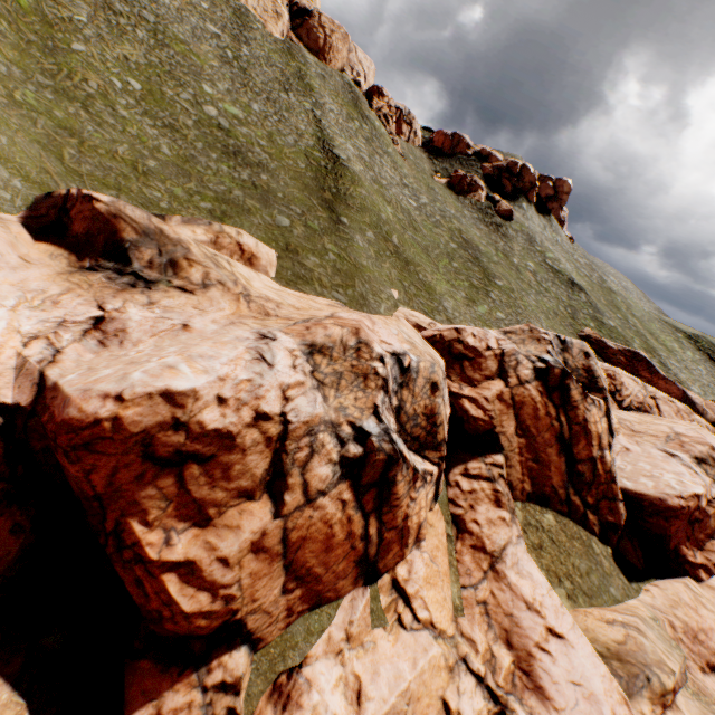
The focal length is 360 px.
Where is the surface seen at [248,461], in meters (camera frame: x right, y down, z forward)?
(-3.13, 3.00, 10.26)

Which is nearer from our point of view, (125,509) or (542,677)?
(125,509)

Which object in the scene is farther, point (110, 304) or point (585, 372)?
point (585, 372)

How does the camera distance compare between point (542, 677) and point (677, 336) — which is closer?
point (542, 677)

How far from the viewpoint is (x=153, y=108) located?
26.8 meters

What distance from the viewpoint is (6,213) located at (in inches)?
592

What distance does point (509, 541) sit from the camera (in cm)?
1727

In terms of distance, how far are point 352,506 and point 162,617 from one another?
587 centimetres

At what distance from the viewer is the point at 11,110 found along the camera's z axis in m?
18.2

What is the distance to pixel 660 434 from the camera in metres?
29.2

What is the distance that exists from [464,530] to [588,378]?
14.7 metres

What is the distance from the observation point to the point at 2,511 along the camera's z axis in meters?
8.55

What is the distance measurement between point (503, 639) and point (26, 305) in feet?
69.9

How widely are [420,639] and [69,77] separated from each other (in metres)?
36.5

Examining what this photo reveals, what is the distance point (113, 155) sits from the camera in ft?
71.9

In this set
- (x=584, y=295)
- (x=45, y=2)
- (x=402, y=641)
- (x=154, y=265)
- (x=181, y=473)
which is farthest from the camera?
(x=584, y=295)

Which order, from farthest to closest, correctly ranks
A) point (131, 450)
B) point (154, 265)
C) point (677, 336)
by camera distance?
point (677, 336), point (154, 265), point (131, 450)

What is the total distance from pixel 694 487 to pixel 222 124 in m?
44.1

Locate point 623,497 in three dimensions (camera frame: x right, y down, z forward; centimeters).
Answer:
(1761, 927, 2362)

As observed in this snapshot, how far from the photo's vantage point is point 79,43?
25.2 metres

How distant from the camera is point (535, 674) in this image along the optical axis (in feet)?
43.4

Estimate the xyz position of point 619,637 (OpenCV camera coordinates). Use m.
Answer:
(11.61, 12.40, 15.84)

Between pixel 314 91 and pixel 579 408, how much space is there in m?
47.1
